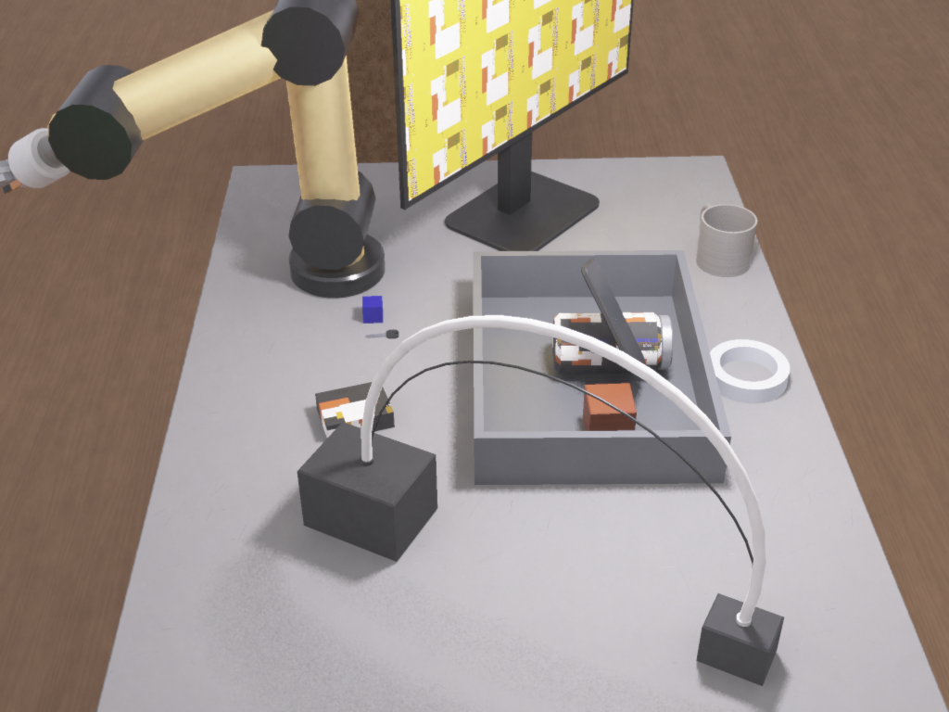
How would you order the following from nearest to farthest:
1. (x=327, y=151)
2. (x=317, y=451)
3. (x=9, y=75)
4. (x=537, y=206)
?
(x=317, y=451)
(x=327, y=151)
(x=537, y=206)
(x=9, y=75)

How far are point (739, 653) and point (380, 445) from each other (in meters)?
0.454

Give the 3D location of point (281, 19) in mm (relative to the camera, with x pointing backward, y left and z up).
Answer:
(-1539, 243, 422)

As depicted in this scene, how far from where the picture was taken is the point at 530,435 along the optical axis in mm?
1431

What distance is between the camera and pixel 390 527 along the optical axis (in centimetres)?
134.2

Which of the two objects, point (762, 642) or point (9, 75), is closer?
point (762, 642)

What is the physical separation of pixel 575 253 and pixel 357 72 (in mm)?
1359

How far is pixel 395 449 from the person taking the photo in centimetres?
139.2

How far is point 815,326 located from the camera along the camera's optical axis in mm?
2831

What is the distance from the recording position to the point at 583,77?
6.378 feet

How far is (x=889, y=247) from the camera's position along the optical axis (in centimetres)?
309.5

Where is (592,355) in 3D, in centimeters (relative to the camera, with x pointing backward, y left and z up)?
(-159.0, -15.3, 0.1)

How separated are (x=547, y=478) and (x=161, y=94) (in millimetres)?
689

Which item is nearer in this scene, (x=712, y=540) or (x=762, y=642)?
(x=762, y=642)

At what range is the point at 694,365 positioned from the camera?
1600 mm

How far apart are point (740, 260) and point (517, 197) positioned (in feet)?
1.213

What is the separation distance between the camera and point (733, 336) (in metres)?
1.706
